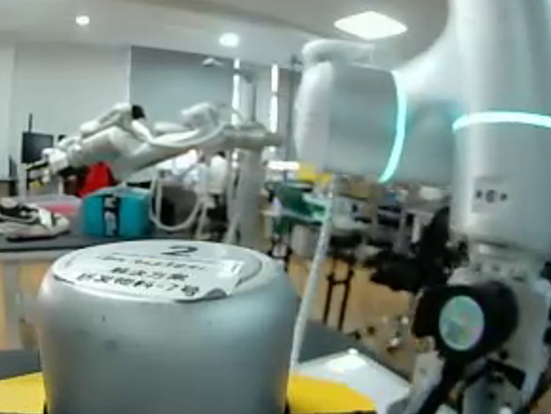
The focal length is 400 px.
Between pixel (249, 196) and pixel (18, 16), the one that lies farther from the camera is pixel (18, 16).
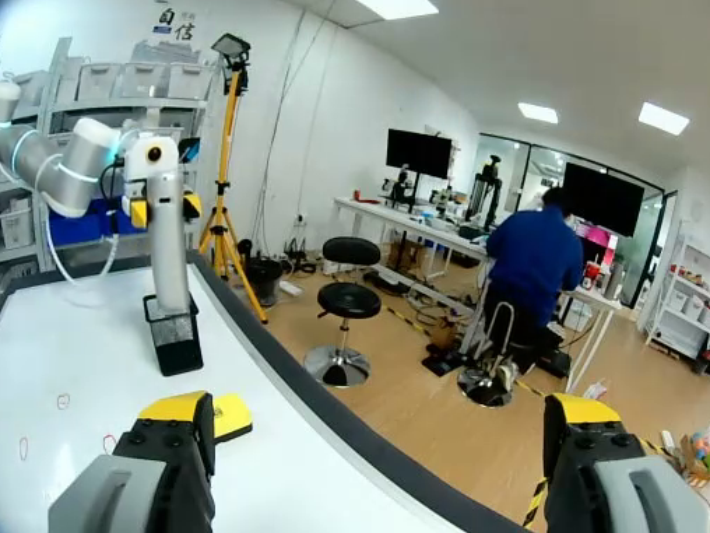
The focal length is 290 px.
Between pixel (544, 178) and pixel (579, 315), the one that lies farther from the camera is pixel (544, 178).
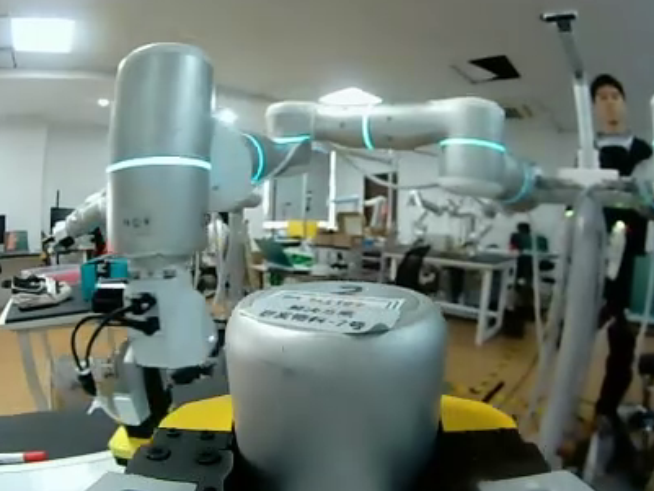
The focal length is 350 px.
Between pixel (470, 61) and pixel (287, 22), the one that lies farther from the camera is pixel (470, 61).
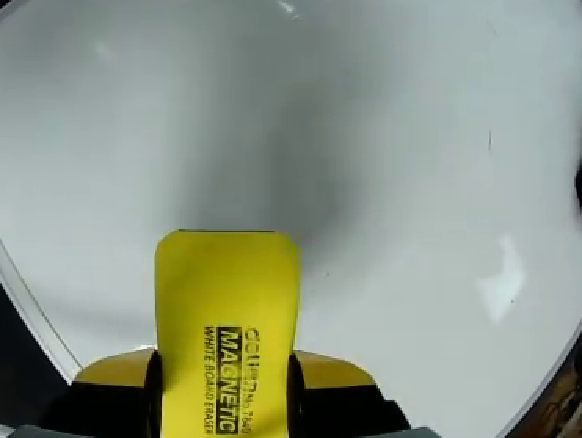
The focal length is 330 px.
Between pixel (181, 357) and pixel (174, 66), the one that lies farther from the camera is pixel (174, 66).
